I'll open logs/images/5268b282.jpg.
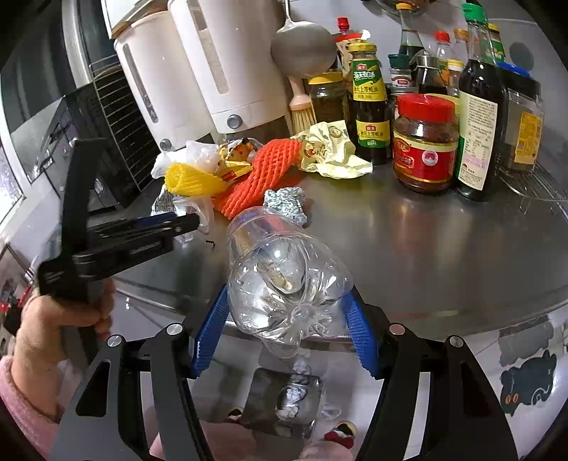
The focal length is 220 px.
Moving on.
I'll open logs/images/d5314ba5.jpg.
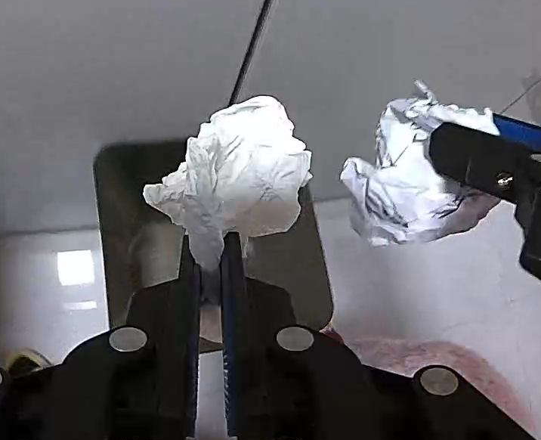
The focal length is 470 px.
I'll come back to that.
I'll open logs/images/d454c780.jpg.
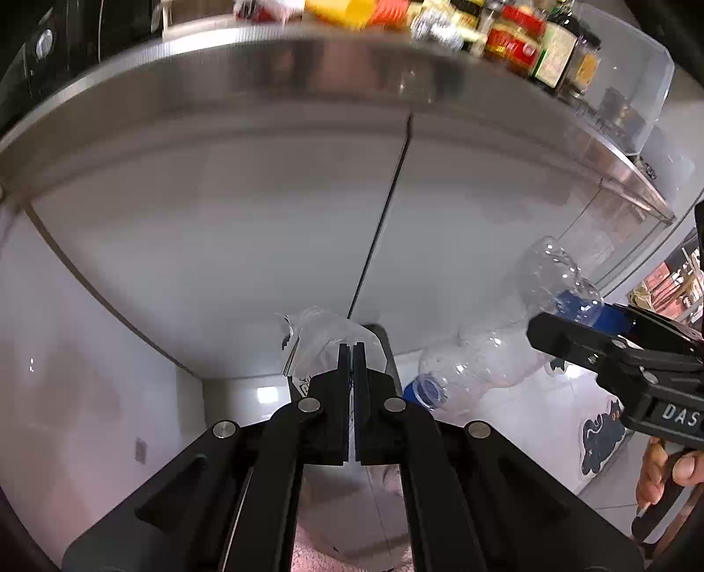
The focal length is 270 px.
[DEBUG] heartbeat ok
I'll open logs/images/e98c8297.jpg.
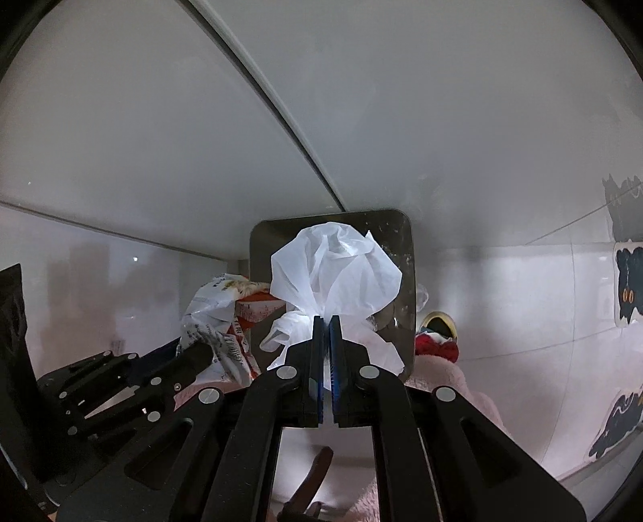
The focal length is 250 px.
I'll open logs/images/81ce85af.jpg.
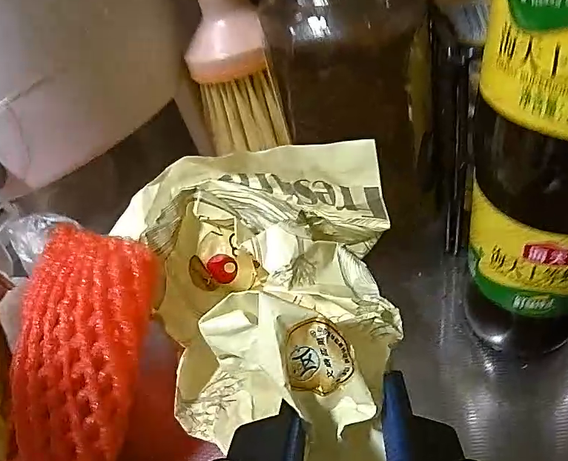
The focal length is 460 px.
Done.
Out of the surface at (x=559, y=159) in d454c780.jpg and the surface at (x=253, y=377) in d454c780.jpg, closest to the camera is the surface at (x=559, y=159) in d454c780.jpg.
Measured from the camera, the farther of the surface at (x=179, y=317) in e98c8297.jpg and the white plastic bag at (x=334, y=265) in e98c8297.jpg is the surface at (x=179, y=317) in e98c8297.jpg.
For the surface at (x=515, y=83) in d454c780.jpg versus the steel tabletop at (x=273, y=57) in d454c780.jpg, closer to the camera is the steel tabletop at (x=273, y=57) in d454c780.jpg.
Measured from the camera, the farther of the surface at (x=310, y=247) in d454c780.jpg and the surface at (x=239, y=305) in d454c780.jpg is the surface at (x=239, y=305) in d454c780.jpg.
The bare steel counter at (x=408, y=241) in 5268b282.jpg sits 7.5 in from the camera.
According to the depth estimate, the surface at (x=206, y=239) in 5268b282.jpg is 10.5 in from the camera.
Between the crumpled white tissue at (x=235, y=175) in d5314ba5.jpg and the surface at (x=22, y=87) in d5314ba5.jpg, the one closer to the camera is the crumpled white tissue at (x=235, y=175) in d5314ba5.jpg.
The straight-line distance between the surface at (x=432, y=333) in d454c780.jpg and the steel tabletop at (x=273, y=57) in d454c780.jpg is 26.7 in.
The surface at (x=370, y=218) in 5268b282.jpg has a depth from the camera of 8.9 in.
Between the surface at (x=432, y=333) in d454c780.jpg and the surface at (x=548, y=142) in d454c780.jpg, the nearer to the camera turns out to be the surface at (x=548, y=142) in d454c780.jpg.
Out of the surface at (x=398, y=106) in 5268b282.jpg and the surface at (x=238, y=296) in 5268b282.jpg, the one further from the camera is the surface at (x=398, y=106) in 5268b282.jpg.
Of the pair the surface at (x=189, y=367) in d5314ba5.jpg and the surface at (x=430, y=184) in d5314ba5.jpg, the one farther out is the surface at (x=430, y=184) in d5314ba5.jpg.
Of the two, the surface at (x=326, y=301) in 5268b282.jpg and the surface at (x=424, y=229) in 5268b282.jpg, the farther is the surface at (x=424, y=229) in 5268b282.jpg.
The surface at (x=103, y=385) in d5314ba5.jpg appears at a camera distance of 2.6 in.
